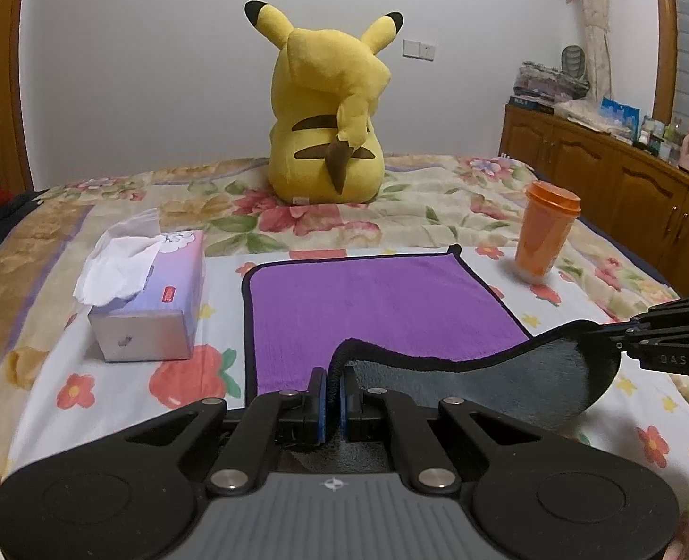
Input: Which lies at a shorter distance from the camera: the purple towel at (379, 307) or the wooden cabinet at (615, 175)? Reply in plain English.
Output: Weighing the purple towel at (379, 307) against the wooden cabinet at (615, 175) for camera distance, the nearer is the purple towel.
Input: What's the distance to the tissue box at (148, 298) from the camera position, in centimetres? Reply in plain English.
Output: Measured from the camera, the tissue box at (148, 298) is 25.7 cm away.
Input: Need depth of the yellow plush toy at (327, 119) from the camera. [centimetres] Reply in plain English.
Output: Judging by eye, the yellow plush toy at (327, 119) is 59.5 cm from the camera.
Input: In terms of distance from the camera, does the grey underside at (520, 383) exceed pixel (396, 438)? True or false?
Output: true
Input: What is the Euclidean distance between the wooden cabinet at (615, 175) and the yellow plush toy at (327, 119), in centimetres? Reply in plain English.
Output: The 3D distance between the wooden cabinet at (615, 175) and the yellow plush toy at (327, 119) comes to 125.7 cm.
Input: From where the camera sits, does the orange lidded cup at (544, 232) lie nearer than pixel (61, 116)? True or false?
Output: true
